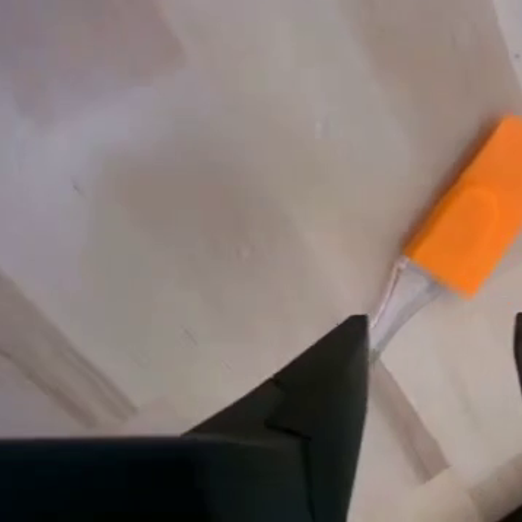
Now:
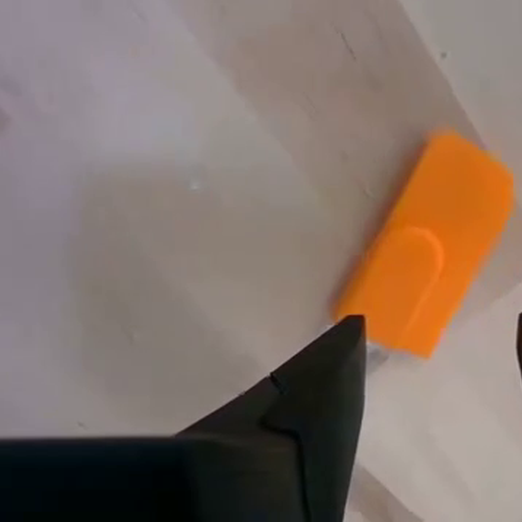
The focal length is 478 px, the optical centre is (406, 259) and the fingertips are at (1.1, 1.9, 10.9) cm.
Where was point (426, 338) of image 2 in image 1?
[471, 283]
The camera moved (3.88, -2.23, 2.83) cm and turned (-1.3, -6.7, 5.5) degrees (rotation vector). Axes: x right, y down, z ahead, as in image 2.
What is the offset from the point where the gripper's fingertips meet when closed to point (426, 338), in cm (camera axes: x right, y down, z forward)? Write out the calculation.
Same point in image 1: (471, 283)
Lens distortion: small
Corrected for the turn = (471, 283) rotated by (1.3, 6.7, -5.5) degrees = (531, 263)
Shift in x = 531 - 426 = 105 px
Pixels from centre = 531 - 406 = 125 px
Depth = (focal length * move right - pixels from centre * move ahead) / shift = (478 * 3.88 - 125 * 2.83) / 105 = (1854.64 - 353.75) / 105 = 1500.89 / 105 = 14.3 cm
Right of the camera = (x - centre x) * depth / focal length = (426 - 406) * 14.3 / 478 = 0.6 cm
Down from the camera = (y - centre y) * depth / focal length = (338 - 259) * 14.3 / 478 = 2.4 cm
Offset = (right, down, depth) - fingertips = (0.6, 2.4, 14.3) - (1.1, 1.9, 10.9) = (-0.5, 0.5, 3.4) cm
Between the fingers? no
